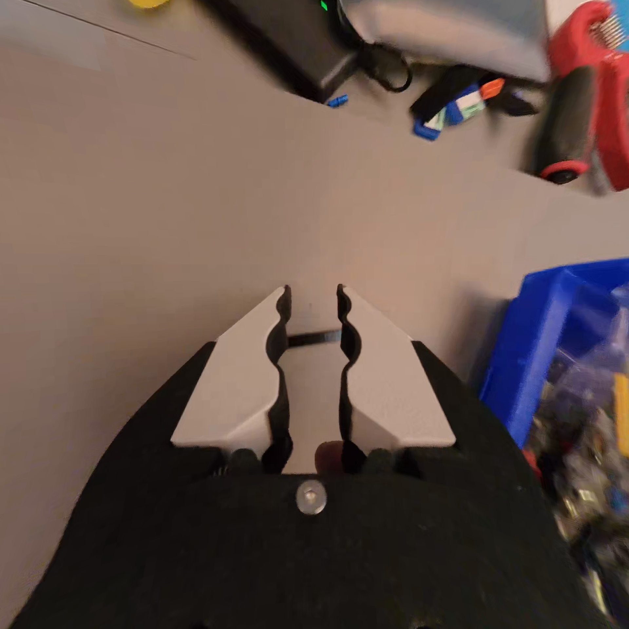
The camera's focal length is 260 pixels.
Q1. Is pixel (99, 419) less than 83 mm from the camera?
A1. no

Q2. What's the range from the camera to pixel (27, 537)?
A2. 163 mm

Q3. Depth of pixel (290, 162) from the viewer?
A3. 192 mm

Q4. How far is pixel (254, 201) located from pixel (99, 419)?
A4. 177 mm

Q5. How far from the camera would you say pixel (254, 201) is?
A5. 187 mm

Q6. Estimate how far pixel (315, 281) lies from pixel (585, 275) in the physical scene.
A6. 164 mm

